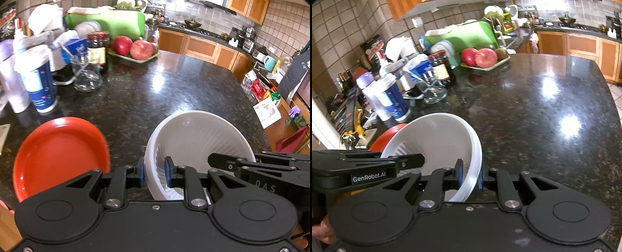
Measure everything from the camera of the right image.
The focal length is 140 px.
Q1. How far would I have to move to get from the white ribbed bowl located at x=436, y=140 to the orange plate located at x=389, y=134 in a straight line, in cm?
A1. The distance of the white ribbed bowl located at x=436, y=140 from the orange plate located at x=389, y=134 is about 25.3 cm.

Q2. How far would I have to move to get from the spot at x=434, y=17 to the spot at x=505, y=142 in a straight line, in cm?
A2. The distance of the spot at x=434, y=17 from the spot at x=505, y=142 is about 134.0 cm.

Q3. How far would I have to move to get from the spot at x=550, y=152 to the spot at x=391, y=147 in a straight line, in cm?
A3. The distance of the spot at x=550, y=152 from the spot at x=391, y=147 is about 24.4 cm.

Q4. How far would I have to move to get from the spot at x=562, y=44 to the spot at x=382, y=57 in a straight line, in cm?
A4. The distance of the spot at x=562, y=44 from the spot at x=382, y=57 is about 246.1 cm.

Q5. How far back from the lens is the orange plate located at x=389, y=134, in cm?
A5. In this image, the depth of the orange plate located at x=389, y=134 is roughly 35.4 cm.

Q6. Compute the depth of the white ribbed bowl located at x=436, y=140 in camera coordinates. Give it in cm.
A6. The distance from the camera to the white ribbed bowl located at x=436, y=140 is 17.7 cm.

